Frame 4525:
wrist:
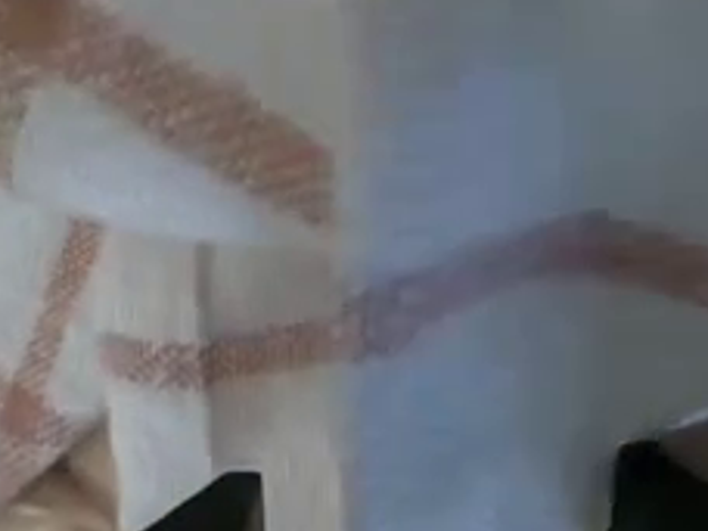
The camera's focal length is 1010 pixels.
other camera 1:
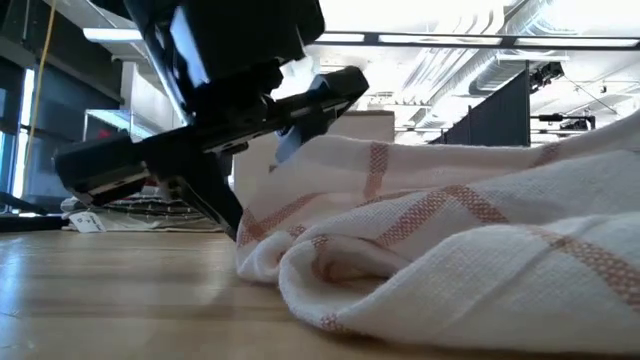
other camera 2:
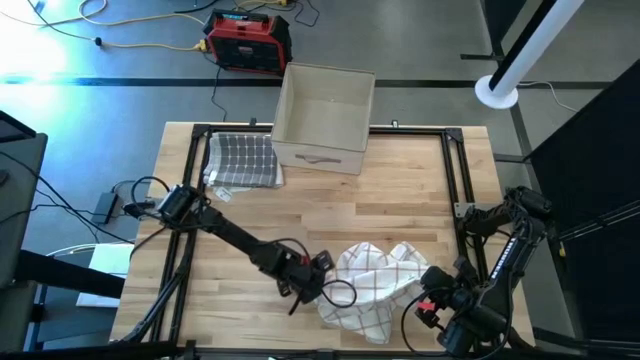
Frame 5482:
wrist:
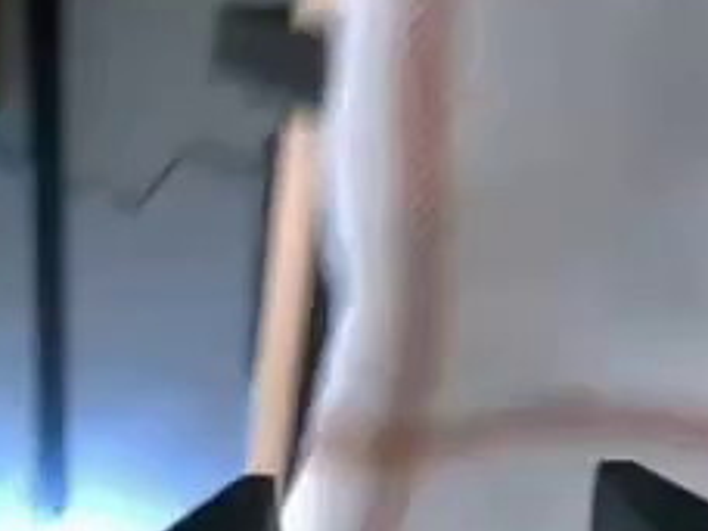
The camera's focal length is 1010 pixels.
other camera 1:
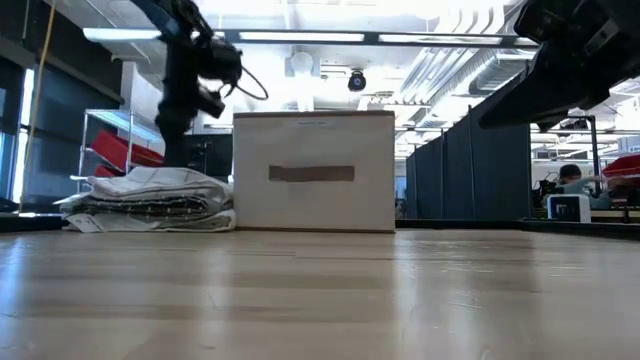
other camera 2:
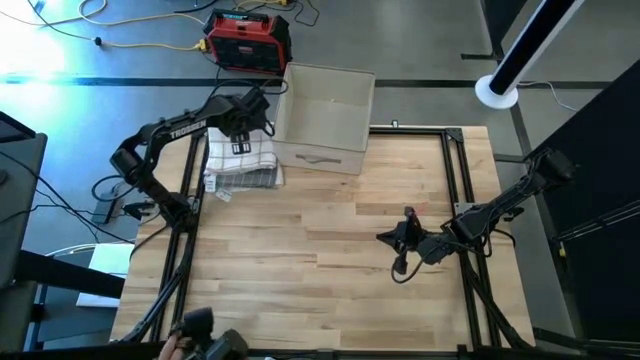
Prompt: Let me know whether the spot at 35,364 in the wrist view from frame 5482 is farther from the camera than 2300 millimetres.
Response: Nope.

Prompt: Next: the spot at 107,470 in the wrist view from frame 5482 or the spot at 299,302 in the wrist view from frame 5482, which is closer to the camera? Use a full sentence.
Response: The spot at 299,302 in the wrist view from frame 5482 is closer.

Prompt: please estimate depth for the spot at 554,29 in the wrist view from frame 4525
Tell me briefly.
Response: Around 91 millimetres.

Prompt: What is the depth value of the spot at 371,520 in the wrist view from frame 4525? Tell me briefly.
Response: That's 100 millimetres.

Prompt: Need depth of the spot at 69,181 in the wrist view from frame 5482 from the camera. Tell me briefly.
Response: It's roughly 1438 millimetres from the lens.

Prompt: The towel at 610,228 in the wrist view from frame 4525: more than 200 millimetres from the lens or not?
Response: Nope.

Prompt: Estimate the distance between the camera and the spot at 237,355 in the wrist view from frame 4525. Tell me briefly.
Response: It's about 106 millimetres away.

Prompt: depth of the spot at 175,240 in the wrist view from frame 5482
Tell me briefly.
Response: It's roughly 1378 millimetres from the lens.

